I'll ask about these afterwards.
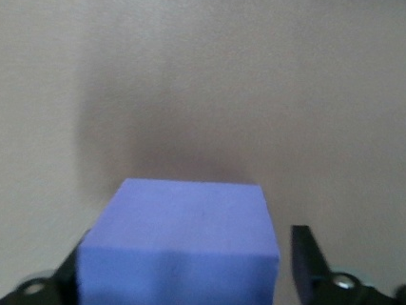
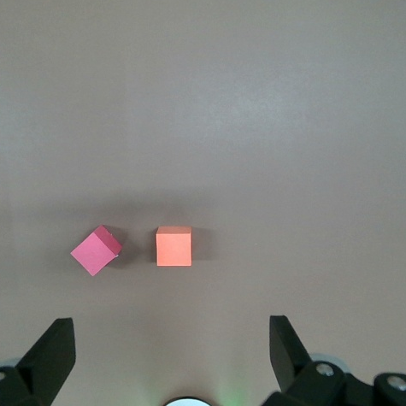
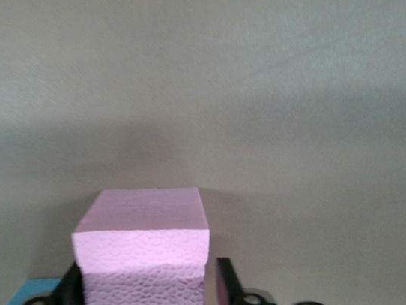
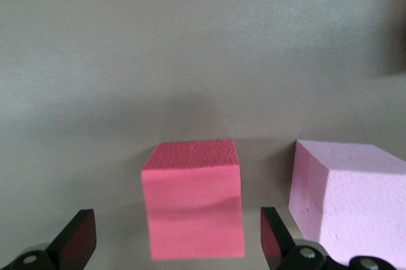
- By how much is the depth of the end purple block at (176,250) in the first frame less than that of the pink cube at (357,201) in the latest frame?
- 0.061m
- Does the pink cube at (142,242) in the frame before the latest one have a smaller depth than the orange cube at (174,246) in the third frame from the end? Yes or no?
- Yes
